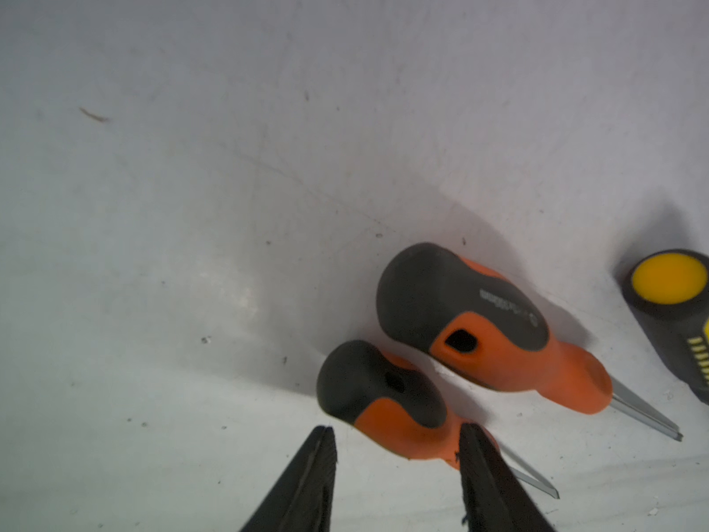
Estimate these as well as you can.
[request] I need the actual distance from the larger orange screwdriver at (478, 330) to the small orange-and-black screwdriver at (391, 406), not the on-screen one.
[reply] Approximately 3.3 centimetres
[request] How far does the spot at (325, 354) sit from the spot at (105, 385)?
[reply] Approximately 6.6 centimetres
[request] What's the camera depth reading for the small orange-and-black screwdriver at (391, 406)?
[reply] Approximately 8.4 centimetres
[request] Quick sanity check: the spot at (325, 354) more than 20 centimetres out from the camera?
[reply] No
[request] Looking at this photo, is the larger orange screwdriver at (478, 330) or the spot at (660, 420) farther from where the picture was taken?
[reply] The spot at (660, 420)
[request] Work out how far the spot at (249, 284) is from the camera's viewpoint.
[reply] Approximately 9.2 centimetres
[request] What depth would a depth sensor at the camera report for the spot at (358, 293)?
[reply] Approximately 9.7 centimetres
